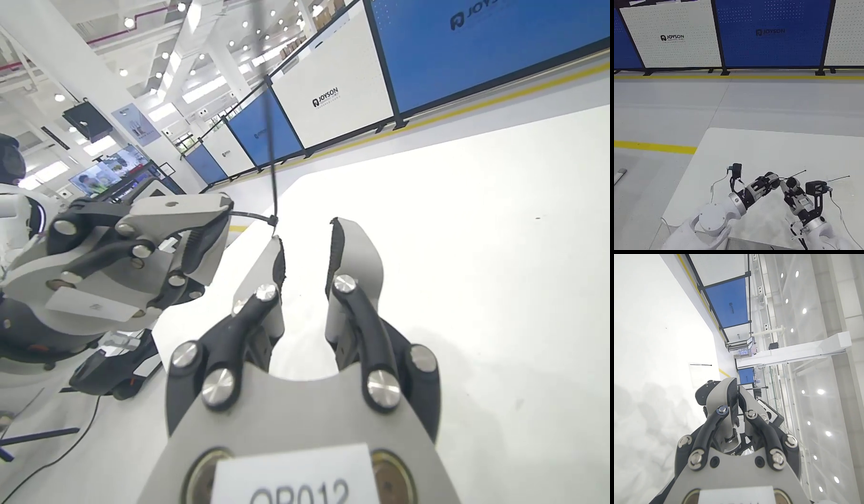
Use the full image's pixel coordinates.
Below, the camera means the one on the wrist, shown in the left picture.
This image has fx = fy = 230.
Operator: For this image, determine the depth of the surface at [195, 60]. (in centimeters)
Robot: Looks like 494.3cm.
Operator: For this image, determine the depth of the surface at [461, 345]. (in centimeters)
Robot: Looks like 17.3cm.
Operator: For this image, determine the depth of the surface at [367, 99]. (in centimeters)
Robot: Looks like 221.5cm.
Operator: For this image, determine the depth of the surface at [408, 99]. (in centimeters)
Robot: Looks like 202.7cm.
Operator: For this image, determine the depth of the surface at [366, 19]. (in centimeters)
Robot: Looks like 178.0cm.
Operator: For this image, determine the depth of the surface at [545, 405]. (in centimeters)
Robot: Looks like 13.1cm.
